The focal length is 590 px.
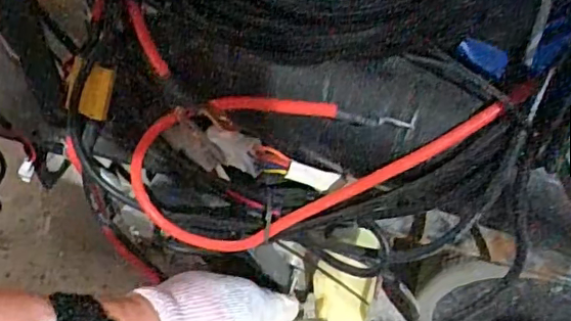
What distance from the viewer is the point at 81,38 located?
0.335m

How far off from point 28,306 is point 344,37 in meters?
0.178

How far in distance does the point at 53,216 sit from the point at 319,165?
0.349 m

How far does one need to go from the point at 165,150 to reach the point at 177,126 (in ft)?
0.071

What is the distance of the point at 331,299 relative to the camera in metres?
0.368

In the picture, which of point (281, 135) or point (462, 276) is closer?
point (281, 135)

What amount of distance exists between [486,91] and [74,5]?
0.728 ft

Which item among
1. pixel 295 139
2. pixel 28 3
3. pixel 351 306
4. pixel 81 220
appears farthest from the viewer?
pixel 81 220

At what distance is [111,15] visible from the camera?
1.067 ft

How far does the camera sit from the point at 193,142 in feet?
1.002

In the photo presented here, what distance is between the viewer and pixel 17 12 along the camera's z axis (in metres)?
0.327

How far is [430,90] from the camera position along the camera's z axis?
0.259 metres

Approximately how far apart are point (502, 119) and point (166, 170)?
0.181m

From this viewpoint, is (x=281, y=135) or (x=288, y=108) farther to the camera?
(x=281, y=135)

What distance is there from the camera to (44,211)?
54.1 cm

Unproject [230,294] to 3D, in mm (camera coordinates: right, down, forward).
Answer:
(-28, 69, 303)

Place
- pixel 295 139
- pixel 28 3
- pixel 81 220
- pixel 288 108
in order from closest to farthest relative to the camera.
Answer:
pixel 288 108, pixel 295 139, pixel 28 3, pixel 81 220

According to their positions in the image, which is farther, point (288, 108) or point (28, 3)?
point (28, 3)

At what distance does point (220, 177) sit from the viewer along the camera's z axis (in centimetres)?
31.3

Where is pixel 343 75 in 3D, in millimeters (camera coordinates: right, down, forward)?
(26, -39, 268)

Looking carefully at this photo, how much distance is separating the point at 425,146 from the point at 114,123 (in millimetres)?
178

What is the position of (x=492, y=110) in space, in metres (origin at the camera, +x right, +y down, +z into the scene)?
(0.085, -0.020, 0.243)

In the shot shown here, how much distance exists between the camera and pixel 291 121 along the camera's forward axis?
27.5 centimetres
